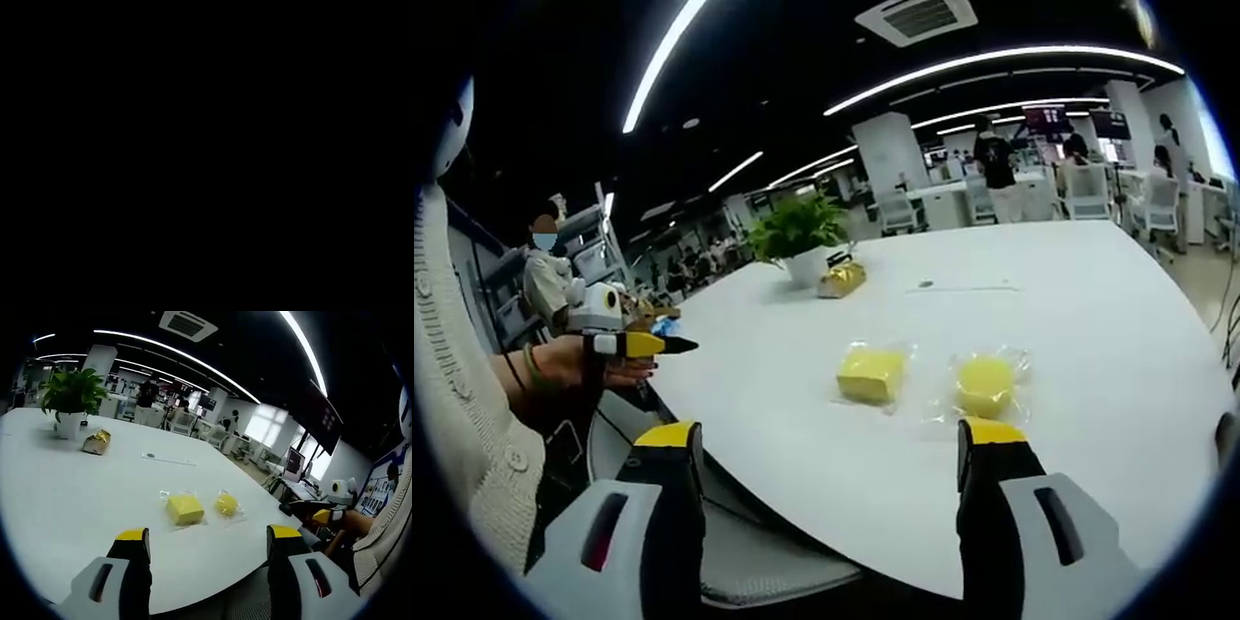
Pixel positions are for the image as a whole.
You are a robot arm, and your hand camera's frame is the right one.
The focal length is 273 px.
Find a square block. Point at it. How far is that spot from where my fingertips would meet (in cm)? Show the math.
Where the fingertips would meet: at (852, 417), depth ≈ 12.8 cm
Square block: at (870, 375), depth ≈ 36.5 cm
Ahead = object depth − fingertip depth = 36.5 − 12.8 = 23.7 cm
Right of the fingertips ≈ 4.5 cm
Down from the fingertips ≈ 4.3 cm
Total distance = √(ahead² + right² + down²) = √(23.7² + 4.5² + 4.3²) = 24.5 cm
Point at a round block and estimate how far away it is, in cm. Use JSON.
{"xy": [983, 383], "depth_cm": 27.4}
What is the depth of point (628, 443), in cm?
27.5
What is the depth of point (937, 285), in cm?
64.8
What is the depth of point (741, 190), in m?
5.18
